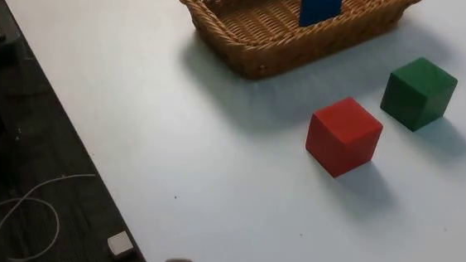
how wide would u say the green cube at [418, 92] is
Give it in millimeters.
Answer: 74mm
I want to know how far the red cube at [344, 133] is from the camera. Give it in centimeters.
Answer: 48cm
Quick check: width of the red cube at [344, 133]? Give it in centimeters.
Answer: 7cm
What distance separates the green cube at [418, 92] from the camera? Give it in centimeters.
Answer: 53cm
